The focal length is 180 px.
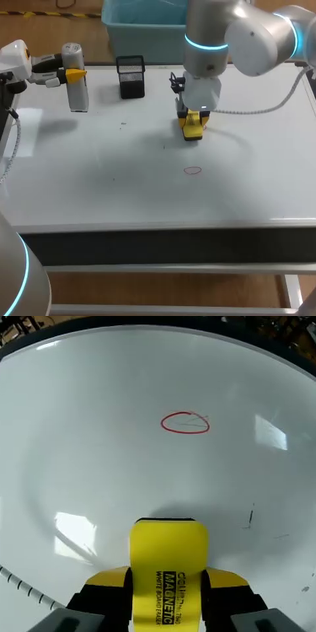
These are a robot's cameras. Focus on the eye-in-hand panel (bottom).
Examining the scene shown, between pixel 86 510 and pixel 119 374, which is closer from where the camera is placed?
pixel 86 510

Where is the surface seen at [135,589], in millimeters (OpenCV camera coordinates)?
(-14, 68, 89)

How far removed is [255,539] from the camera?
141mm

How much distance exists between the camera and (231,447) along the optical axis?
156mm

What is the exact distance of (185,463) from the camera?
0.153 meters

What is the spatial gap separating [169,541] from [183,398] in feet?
0.441

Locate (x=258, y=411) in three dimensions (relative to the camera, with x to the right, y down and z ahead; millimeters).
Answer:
(107, -71, 163)

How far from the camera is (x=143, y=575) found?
0.091m

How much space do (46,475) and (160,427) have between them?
12.0 cm

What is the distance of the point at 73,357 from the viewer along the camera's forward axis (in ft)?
0.586

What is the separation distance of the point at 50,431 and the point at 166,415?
0.120 metres

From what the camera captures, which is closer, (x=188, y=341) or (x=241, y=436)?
(x=241, y=436)

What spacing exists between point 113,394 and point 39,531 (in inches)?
6.15

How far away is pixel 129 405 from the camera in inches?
6.42

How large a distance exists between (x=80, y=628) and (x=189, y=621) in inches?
2.99

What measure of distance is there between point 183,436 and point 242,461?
6.0 centimetres

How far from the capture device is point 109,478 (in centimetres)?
15.1

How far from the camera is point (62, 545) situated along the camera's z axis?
14.1 centimetres

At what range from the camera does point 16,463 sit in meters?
0.155

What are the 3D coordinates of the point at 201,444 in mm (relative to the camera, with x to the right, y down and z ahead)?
(39, -27, 156)

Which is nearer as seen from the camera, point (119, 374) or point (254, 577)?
point (254, 577)
